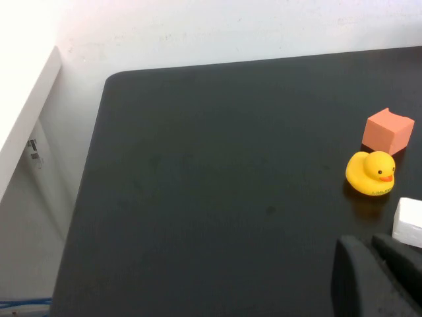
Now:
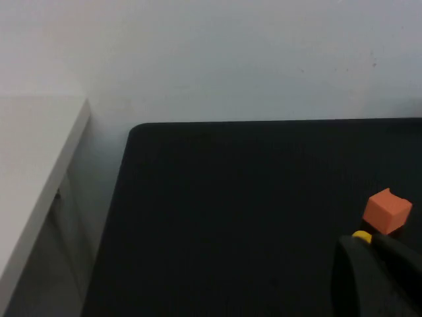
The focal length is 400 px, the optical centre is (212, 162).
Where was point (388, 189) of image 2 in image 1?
[387, 109]
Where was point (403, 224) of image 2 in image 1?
[407, 144]
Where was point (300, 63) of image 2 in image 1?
out of view
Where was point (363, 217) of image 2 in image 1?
[363, 142]
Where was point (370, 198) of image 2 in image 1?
[369, 119]
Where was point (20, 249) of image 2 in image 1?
out of view
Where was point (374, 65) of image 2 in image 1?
out of view
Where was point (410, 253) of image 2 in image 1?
on the gripper
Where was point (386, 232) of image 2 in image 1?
[388, 154]
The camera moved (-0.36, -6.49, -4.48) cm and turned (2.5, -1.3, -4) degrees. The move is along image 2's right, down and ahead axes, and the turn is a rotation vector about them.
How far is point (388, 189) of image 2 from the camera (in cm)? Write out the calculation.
Same point in image 1: (387, 109)
Lens distortion: small
With the camera's turn undone = (387, 109) rotated by (-2.5, 1.3, 4) degrees = (400, 139)
Disparity in y = 139 - 189 = -50 px
Pixels from centre = 139 - 162 = -23 px
Depth = (focal length · move down - pixels from centre · move ahead) / disparity = (400 · (-6.49) - (-23) · (-4.48)) / (-50) = (-2596 - 103.04) / (-50) = -2699.04 / (-50) = 54.0 cm
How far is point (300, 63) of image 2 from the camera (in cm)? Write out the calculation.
Same point in image 1: out of view, so can't triangulate
Estimated depth ≈ 70.0 cm
